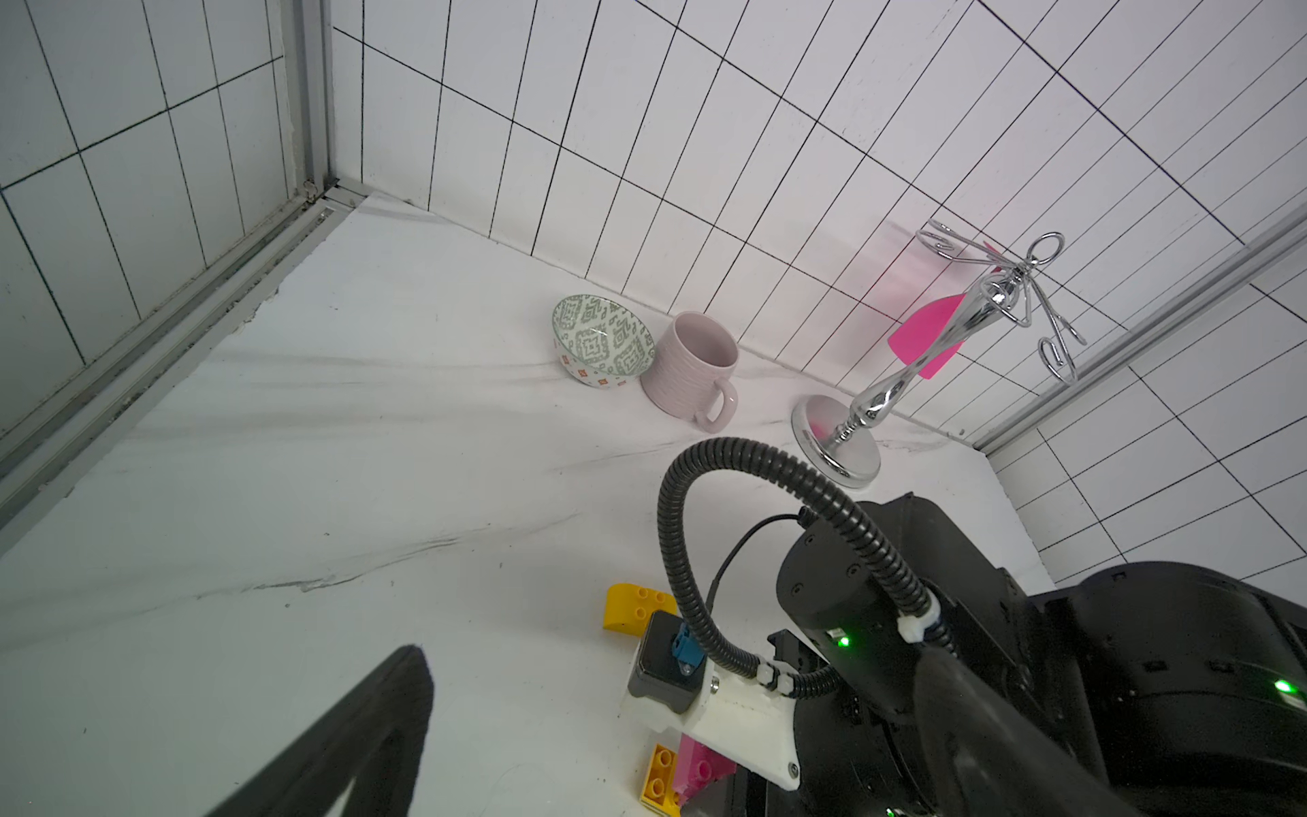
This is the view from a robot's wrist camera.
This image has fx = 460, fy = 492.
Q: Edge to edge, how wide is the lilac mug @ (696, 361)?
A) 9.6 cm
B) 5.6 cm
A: A
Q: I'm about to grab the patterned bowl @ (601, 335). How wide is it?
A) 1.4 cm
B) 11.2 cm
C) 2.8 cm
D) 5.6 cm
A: B
